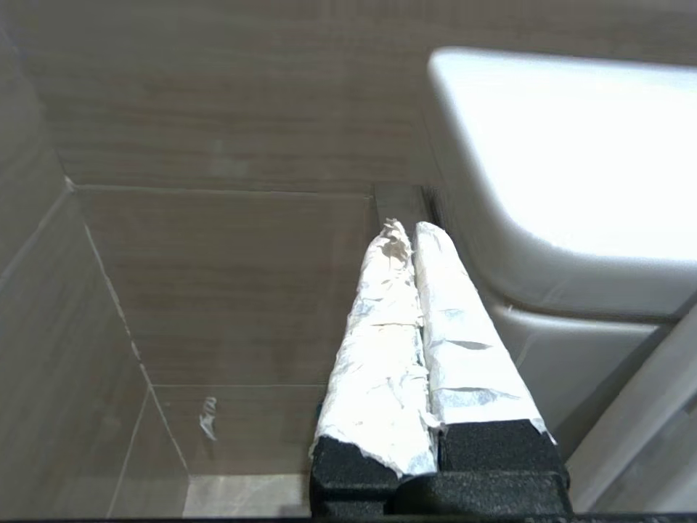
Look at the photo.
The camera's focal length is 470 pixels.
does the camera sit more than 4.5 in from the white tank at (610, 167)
Yes.

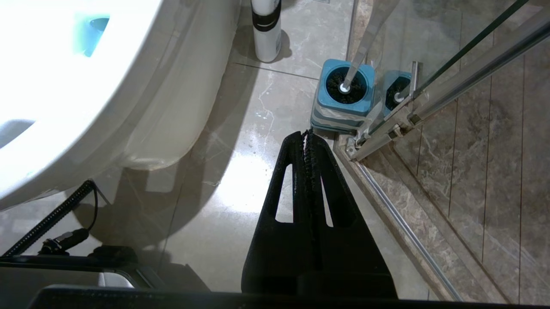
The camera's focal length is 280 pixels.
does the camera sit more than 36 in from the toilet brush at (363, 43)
No.

